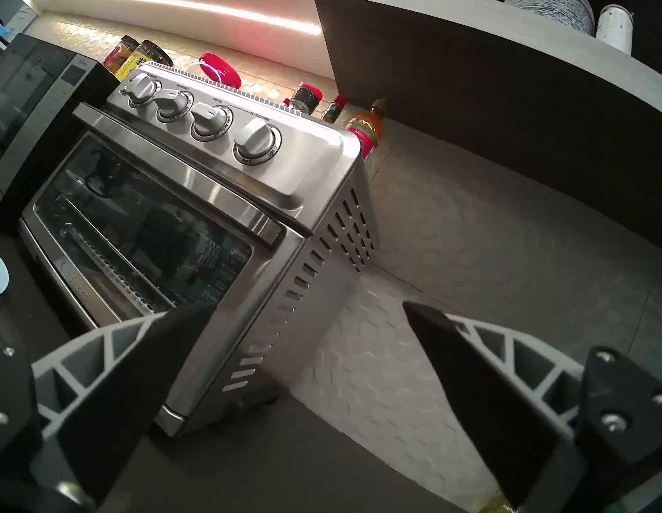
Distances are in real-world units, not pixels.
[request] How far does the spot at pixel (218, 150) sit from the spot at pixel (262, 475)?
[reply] About 35.3 cm apart.
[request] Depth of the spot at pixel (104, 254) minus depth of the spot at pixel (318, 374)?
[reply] Looks like -30.3 cm.
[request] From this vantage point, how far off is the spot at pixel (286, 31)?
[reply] About 65.6 cm from the camera.
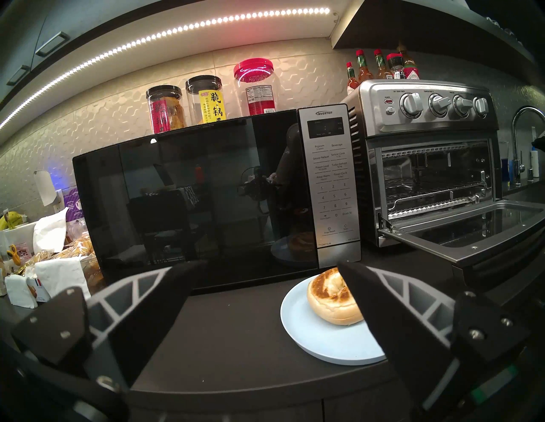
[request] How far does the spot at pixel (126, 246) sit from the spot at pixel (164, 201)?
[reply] About 11.9 cm apart.
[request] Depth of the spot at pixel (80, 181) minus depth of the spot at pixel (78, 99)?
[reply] Looks like -31.7 cm.
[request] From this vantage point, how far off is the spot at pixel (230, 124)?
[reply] About 33.3 cm from the camera.
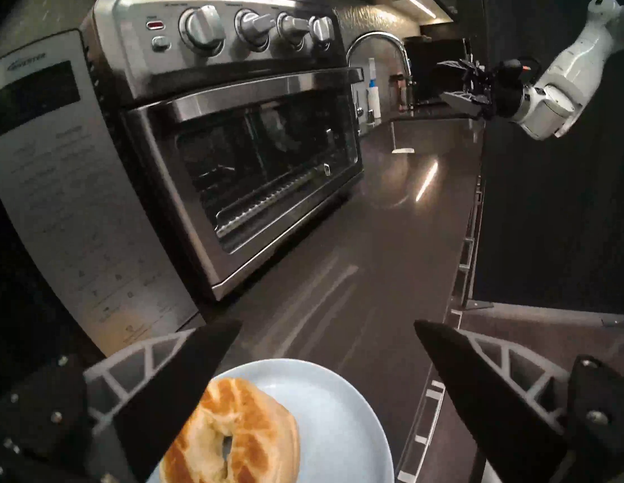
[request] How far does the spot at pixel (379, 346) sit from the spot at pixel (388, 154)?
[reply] About 72.1 cm apart.
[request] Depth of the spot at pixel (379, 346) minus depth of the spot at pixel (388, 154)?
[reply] Looks like -59.0 cm.
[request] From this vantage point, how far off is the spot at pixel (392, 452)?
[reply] About 16.9 cm from the camera.
